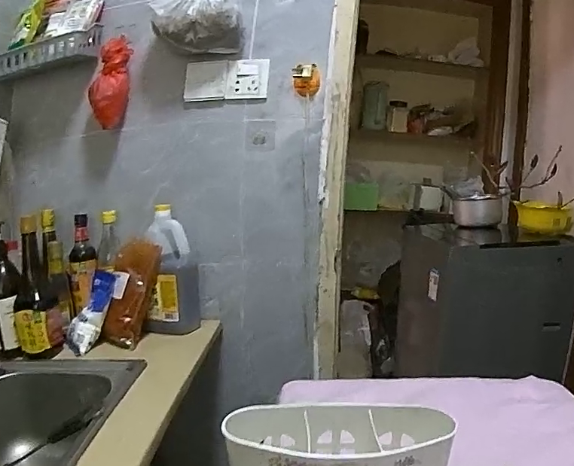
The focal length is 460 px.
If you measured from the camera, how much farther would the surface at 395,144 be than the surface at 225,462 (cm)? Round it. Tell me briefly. Roughly 123cm.
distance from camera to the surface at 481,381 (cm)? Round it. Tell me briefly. Roughly 66cm from the viewpoint.
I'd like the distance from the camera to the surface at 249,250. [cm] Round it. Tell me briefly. Estimated at 98cm.
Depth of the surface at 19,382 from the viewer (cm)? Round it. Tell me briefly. Close to 75cm.
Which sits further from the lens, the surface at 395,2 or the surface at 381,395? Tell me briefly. I think the surface at 395,2.
